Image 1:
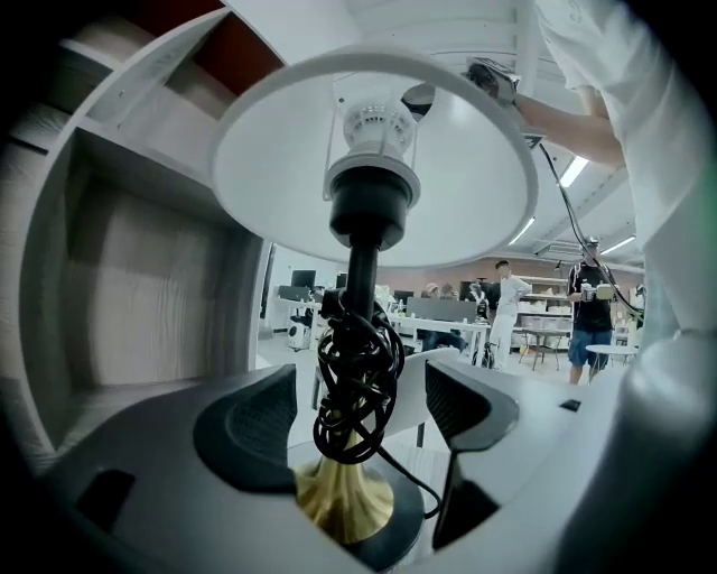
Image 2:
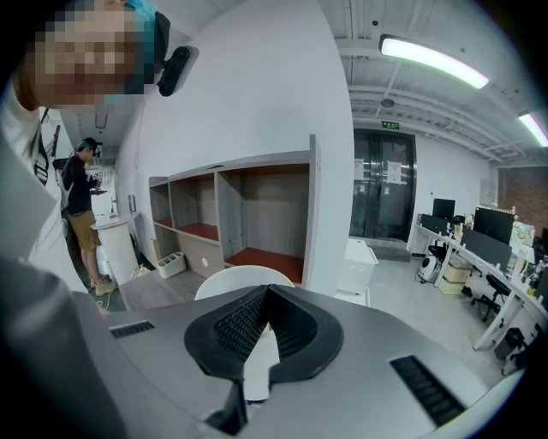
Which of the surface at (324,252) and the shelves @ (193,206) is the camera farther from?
the shelves @ (193,206)

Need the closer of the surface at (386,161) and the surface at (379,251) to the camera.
the surface at (386,161)

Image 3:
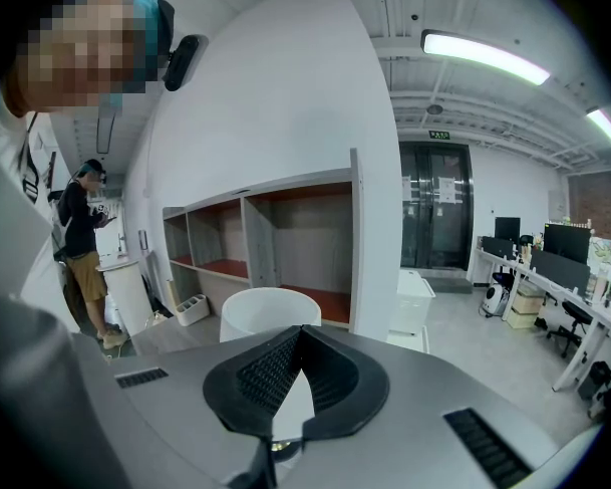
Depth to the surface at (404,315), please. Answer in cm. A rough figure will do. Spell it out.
seventy-six centimetres

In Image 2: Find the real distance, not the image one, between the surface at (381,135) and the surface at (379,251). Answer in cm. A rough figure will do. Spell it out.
two hundred sixty-nine centimetres

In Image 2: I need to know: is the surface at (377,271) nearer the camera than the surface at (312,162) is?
no

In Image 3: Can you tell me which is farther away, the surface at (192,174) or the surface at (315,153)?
the surface at (192,174)

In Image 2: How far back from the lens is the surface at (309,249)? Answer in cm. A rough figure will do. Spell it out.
twenty-five centimetres

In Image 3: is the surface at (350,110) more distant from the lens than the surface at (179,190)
no

